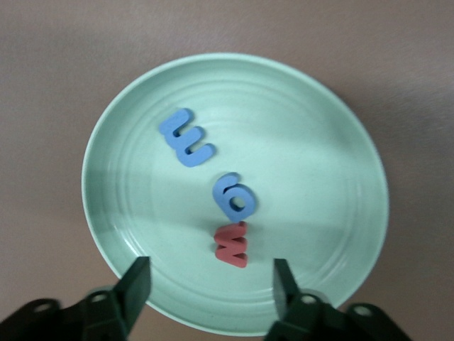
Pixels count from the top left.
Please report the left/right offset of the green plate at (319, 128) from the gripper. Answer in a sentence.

To line the gripper up with the green plate, it needs to move 66 millimeters to the right.

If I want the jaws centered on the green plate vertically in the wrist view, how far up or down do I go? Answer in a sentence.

In the wrist view, the vertical jog that puts the tool tip in line with the green plate is 89 millimeters up.

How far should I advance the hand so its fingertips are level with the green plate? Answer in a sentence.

Counting only the direction the gripper points, the green plate is ahead of the jaw tips by 14 millimeters.

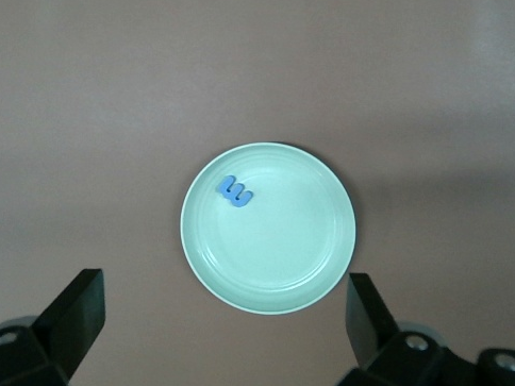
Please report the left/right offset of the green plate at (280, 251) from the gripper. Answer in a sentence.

To line the gripper up with the green plate, it needs to move 43 millimeters to the right.

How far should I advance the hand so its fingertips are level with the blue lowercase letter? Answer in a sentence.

Counting only the direction the gripper points, the blue lowercase letter is ahead of the jaw tips by 326 millimeters.

